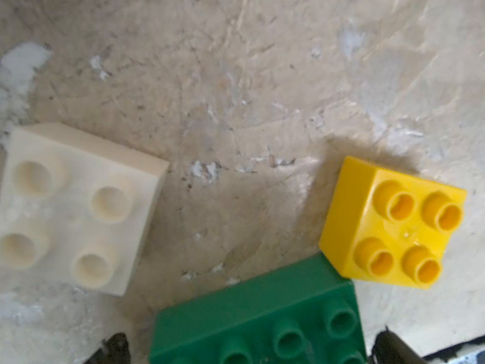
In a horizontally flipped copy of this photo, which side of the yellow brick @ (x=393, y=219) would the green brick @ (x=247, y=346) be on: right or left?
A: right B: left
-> A
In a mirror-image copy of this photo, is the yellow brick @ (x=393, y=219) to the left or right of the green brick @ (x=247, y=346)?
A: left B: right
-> A
